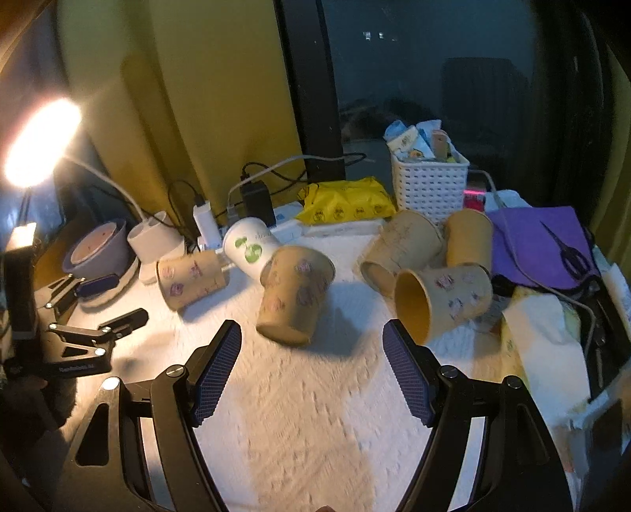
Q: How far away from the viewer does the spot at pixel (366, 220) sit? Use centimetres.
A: About 34.6 cm
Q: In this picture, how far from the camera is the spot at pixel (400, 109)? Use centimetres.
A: About 35.6 cm
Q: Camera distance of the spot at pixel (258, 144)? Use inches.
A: About 12.7 in
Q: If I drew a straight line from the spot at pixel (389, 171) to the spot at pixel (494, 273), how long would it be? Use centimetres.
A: About 24.3 cm
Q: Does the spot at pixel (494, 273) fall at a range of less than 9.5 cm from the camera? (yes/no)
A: No
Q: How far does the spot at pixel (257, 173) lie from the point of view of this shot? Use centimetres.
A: About 31.1 cm
